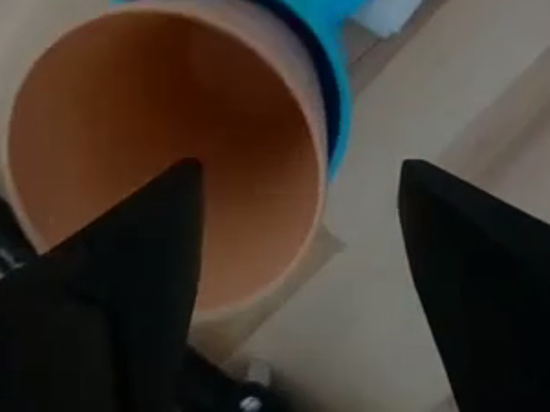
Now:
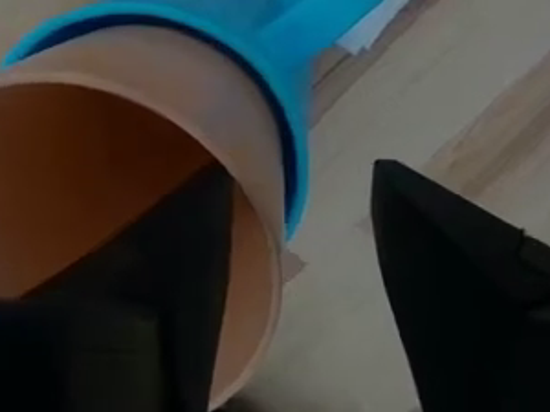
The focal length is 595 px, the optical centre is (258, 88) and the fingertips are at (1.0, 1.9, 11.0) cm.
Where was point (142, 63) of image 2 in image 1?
[215, 5]
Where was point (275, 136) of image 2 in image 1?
[320, 94]
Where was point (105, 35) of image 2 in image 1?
out of view
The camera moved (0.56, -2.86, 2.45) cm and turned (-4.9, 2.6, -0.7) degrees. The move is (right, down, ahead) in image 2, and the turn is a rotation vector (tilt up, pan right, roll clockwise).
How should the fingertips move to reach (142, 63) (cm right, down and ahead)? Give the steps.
In image 1: (215, 5)
Lens distortion: small
Corrected for the turn = (215, 5) rotated by (4.9, -2.6, 0.7) degrees = (188, -49)
Shift in y = -49 - 63 = -112 px
Pixels from centre = -49 - 88 = -137 px
Depth = (focal length · move down - pixels from centre · move ahead) / shift = (595 · (-2.86) - (-137) · 2.45) / (-112) = (-1701.7 - (-335.65)) / (-112) = -1366.05 / (-112) = 12.2 cm
Right of the camera = (x - centre x) · depth / focal length = (142 - 258) · 12.2 / 595 = -2.4 cm
Down from the camera = (y - centre y) · depth / focal length = (63 - 88) · 12.2 / 595 = -0.5 cm
Offset = (right, down, depth) - fingertips = (-2.4, -0.5, 12.2) - (1.0, 1.9, 11.0) = (-3.4, -2.4, 1.2) cm
Between the fingers? no
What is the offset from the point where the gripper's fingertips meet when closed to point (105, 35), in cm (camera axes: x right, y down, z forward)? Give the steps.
In image 1: out of view, so can't triangulate
Depth ≈ 13.6 cm
Right of the camera = (x - centre x) · depth / focal length = (105 - 258) · 13.6 / 595 = -3.5 cm
Down from the camera = (y - centre y) · depth / focal length = (35 - 88) · 13.6 / 595 = -1.2 cm
Offset = (right, down, depth) - fingertips = (-3.5, -1.2, 13.6) - (1.0, 1.9, 11.0) = (-4.5, -3.1, 2.6) cm
Between the fingers? no
